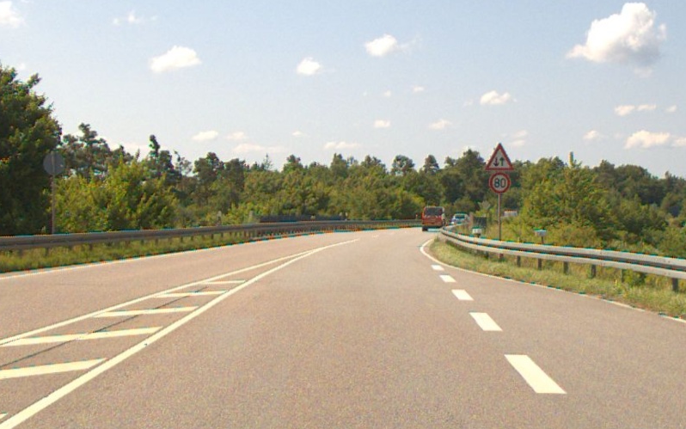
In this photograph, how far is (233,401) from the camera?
36.3 ft

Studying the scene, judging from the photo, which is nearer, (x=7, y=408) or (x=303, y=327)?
(x=7, y=408)

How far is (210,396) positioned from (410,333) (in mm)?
6175

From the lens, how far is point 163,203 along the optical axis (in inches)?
2729

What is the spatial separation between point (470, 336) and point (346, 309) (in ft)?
14.6

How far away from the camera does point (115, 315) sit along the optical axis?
19358 millimetres

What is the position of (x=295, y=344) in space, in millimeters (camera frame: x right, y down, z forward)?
(-531, 1390, 15653)

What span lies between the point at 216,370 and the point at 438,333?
4706 mm

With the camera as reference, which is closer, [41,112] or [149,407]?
[149,407]

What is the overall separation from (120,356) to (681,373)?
18.3 feet

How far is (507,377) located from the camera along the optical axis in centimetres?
1251

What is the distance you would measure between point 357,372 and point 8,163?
31.6 meters

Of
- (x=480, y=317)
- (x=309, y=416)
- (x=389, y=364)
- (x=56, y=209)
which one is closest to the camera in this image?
(x=309, y=416)

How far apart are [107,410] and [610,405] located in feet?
12.8

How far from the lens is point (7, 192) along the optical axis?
42.9 metres

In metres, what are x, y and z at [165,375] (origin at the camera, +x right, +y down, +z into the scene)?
(-1.59, 1.38, 12.54)

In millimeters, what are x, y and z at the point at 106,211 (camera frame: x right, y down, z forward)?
(-10124, -156, 59889)

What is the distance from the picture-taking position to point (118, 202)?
68673 millimetres

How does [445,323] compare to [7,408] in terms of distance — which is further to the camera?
[445,323]

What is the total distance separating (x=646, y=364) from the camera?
14.0 m

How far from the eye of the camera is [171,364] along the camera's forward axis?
13.5 metres

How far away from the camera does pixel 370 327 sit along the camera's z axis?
17.7m

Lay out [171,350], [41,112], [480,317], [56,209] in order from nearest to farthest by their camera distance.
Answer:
[171,350] → [480,317] → [41,112] → [56,209]
